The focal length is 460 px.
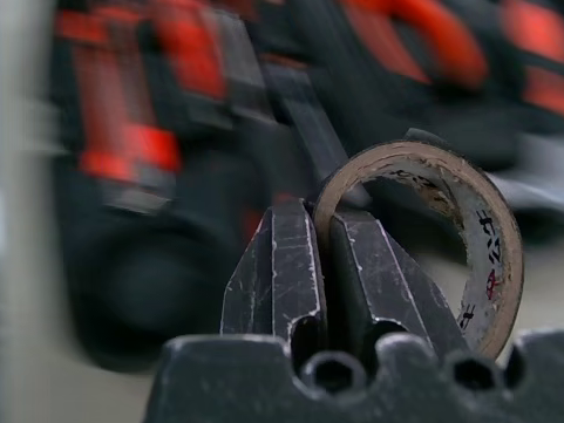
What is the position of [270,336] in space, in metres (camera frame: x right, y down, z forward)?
(-0.001, 0.016, 0.062)

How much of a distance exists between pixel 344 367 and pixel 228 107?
0.582 feet

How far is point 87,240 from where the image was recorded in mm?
188

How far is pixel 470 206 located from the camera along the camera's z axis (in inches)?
4.40

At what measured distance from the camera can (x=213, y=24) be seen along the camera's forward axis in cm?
25.1

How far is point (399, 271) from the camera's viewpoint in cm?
7.3

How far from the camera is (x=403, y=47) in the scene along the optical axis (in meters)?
0.237

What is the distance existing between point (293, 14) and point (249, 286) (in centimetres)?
20.6

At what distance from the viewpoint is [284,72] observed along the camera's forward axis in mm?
230

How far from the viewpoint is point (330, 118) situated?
0.701 ft

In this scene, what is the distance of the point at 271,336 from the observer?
62 mm

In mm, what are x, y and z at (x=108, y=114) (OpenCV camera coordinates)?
(-82, -47, 222)

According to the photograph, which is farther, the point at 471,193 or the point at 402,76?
the point at 402,76

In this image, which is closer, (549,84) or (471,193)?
(471,193)

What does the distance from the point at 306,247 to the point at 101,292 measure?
129 millimetres

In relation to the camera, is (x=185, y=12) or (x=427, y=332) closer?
(x=427, y=332)

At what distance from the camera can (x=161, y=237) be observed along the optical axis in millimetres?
193

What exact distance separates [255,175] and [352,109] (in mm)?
53

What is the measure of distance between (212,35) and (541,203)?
0.582 ft

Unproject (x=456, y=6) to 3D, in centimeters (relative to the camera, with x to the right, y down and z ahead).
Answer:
(9.2, -10.8, 24.2)

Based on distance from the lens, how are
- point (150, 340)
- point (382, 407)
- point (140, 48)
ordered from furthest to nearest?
point (140, 48) > point (150, 340) > point (382, 407)

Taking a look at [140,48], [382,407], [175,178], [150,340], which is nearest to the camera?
[382,407]

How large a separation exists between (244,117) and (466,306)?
0.137 meters
